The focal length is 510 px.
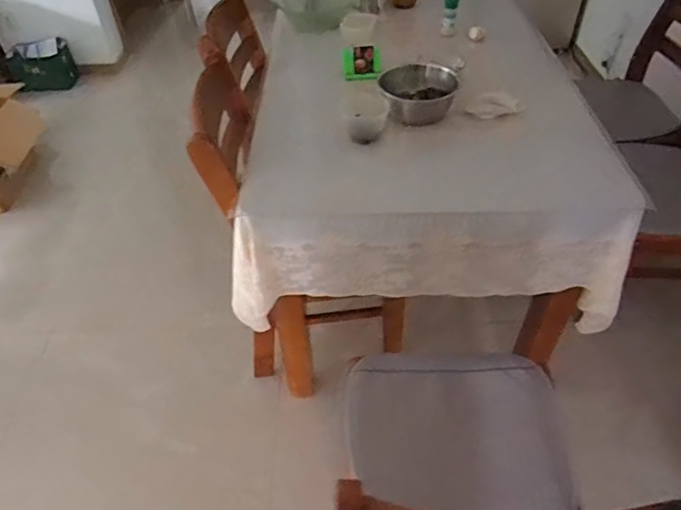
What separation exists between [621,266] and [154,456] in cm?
125.3

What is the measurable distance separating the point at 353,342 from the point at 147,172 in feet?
5.417

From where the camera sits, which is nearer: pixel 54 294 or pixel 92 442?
pixel 92 442

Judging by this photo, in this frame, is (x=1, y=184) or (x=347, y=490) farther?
(x=1, y=184)

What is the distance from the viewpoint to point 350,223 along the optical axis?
3.357ft

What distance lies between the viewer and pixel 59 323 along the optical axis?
1.909 m

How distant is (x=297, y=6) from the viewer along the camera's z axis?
166.3 cm

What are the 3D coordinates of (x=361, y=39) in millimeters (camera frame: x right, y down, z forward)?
(61, -632, 1493)

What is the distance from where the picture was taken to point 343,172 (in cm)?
118.6

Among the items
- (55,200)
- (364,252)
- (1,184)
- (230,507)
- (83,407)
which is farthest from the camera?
(55,200)

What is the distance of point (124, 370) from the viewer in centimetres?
157.4

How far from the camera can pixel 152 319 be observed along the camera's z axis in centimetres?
177.9

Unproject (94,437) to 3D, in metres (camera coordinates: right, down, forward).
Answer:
(-0.678, 0.504, 1.394)

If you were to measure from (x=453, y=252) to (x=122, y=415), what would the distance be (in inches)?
41.51

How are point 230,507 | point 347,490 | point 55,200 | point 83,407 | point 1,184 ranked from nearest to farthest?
point 347,490 → point 230,507 → point 83,407 → point 1,184 → point 55,200

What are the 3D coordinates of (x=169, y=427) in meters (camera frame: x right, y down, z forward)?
(-0.486, 0.492, 1.443)

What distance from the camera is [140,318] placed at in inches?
71.49

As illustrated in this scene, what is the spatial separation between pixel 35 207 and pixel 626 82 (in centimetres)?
246.0

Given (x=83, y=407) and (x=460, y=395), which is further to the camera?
(x=83, y=407)

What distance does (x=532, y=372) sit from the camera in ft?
3.555

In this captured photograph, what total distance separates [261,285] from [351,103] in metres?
0.472

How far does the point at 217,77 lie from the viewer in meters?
1.236

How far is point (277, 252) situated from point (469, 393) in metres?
0.504
